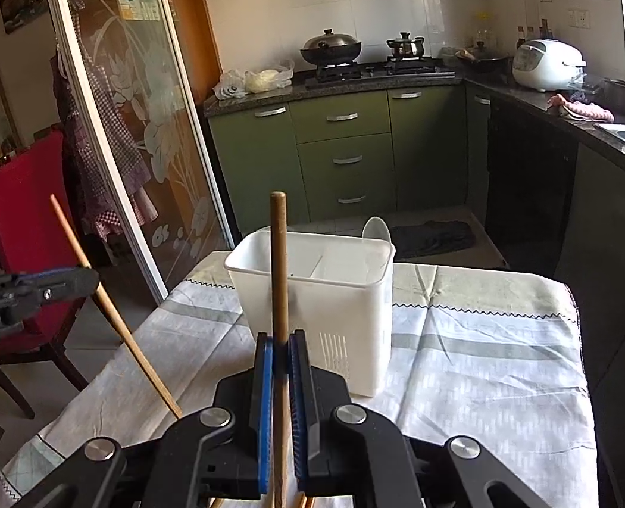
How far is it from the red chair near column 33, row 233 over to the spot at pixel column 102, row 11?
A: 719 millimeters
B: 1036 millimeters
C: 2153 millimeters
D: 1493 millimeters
A
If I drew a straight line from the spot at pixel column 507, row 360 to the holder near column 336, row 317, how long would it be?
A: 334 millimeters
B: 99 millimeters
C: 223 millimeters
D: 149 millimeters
C
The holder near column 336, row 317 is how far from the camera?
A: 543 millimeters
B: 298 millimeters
B
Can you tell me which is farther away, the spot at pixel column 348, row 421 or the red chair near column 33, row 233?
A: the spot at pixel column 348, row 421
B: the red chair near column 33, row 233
B
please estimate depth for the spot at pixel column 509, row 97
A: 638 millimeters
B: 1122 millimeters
B
